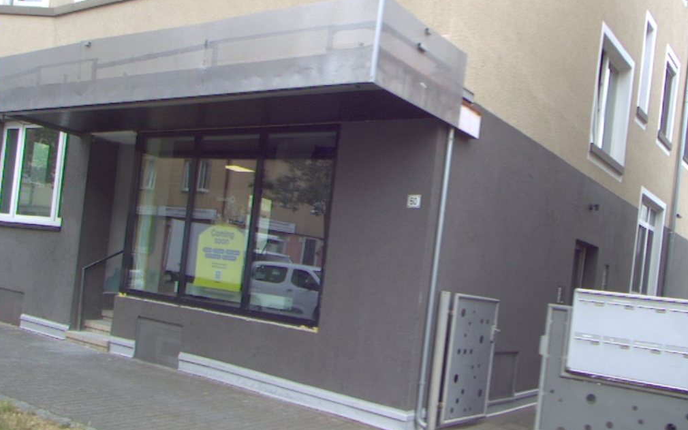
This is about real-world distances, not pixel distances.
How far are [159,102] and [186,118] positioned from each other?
84 cm

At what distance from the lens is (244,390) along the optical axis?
762cm

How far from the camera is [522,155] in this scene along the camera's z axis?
26.4ft

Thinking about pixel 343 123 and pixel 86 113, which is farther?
pixel 86 113

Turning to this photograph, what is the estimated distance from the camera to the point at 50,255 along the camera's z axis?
35.0ft

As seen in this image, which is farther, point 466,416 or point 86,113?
point 86,113

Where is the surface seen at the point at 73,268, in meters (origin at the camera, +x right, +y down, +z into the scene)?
(-3.93, 0.77, 10.19)

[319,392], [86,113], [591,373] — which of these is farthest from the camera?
[86,113]

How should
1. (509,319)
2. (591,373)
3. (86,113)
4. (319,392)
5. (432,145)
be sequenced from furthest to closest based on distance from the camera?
(86,113) → (509,319) → (319,392) → (432,145) → (591,373)

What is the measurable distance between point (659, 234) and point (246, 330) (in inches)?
393

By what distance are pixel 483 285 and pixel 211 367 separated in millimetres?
3376

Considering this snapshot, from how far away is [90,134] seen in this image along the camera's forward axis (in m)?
10.3

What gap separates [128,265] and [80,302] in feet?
4.38

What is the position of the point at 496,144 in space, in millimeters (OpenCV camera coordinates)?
(1721, -755, 7556)

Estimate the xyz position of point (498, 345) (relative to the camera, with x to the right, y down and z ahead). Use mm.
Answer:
(1826, 1483, 7731)

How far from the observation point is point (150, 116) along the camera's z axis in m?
8.46

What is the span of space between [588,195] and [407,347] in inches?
194

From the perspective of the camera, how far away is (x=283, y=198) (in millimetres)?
12310

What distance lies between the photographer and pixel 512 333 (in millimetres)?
8109

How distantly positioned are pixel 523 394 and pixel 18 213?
8.74m

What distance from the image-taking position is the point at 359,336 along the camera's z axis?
6816 mm

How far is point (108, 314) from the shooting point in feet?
34.2

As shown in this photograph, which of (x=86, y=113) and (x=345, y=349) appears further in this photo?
(x=86, y=113)
